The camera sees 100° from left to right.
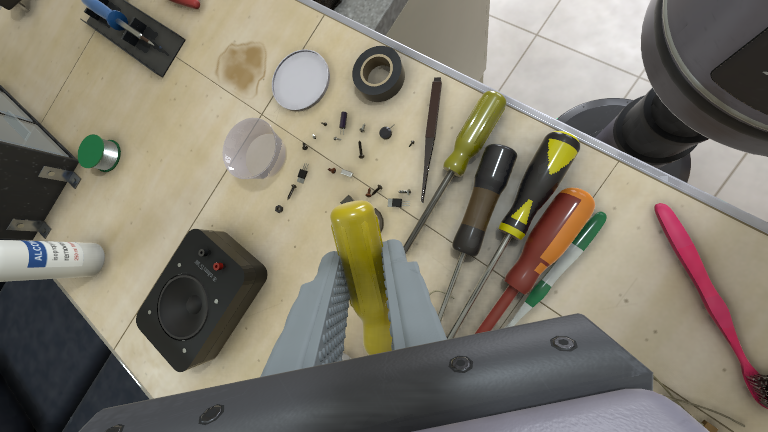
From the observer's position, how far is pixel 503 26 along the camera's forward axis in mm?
1381

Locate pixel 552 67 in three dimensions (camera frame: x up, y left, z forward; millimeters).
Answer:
(604, -685, 1306)

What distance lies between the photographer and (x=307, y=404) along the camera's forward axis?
0.202 ft

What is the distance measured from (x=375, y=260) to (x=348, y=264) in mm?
14

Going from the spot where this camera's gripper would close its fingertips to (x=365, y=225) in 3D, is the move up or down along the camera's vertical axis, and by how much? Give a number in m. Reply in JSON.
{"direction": "up", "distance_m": 0.023}

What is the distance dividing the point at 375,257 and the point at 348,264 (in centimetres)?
1.4

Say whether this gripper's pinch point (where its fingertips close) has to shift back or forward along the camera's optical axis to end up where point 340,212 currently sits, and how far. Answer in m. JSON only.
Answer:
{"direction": "back", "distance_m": 0.025}

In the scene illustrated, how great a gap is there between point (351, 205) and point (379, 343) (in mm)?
77

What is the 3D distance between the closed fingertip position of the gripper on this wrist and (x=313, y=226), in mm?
236

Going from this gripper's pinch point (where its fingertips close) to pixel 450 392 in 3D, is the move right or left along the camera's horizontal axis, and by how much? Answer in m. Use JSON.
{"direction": "right", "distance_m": 0.022}

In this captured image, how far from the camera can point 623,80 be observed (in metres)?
1.230

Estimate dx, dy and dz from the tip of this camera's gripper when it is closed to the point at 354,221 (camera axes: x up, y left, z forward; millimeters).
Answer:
(25, 4, -27)

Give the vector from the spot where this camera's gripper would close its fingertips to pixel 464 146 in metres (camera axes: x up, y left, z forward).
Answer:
(0.101, -0.095, 0.156)

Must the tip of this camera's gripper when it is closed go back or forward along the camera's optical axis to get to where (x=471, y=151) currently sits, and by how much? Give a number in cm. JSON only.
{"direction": "forward", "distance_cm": 15.7}

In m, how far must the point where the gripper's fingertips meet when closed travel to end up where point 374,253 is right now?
0.022

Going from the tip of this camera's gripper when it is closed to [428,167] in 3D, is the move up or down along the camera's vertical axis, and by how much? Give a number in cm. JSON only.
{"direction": "up", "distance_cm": 8.4}

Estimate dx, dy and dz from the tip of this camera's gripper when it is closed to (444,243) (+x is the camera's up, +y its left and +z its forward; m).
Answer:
(-0.003, -0.078, 0.175)

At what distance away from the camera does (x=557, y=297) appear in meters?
0.322

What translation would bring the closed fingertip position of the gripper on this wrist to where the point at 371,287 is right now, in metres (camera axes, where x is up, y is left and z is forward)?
(-0.009, -0.004, -0.018)

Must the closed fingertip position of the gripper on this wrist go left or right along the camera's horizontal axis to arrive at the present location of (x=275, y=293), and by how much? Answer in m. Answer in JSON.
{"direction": "left", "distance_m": 0.128}
